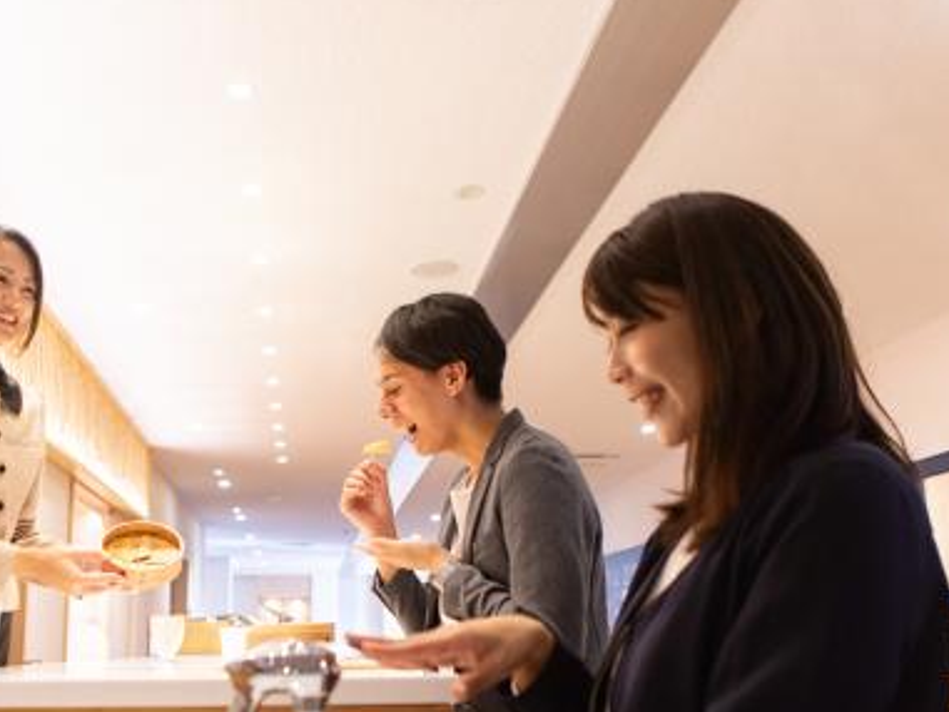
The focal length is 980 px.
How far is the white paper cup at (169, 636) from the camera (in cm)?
228.9
